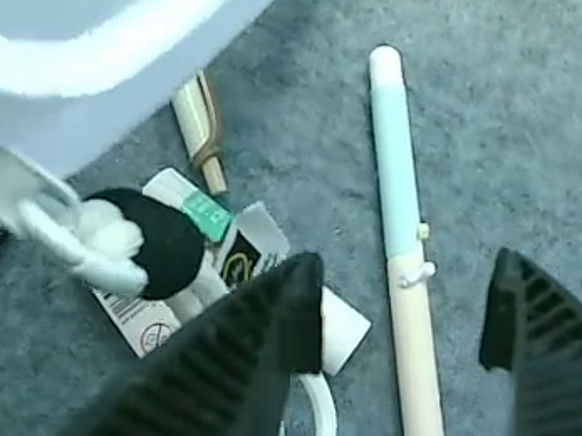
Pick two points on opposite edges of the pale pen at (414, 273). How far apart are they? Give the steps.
Physical size ≈ 1.6 cm
Edges: (385, 276), (436, 271)
Apparent size = √((436 − 385)² + (276 − 271)²) = 51 px
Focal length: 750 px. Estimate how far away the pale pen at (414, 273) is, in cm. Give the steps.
Distance = focal length × physical size / apparent size = 750 × 1.6 / 51 = 23.5 cm
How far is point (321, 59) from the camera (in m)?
0.27
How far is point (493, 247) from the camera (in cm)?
25.2
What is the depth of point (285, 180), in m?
0.25
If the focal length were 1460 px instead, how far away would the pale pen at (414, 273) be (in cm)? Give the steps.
Distance = focal length × physical size / apparent size = 1460 × 1.6 / 51 = 45.8 cm
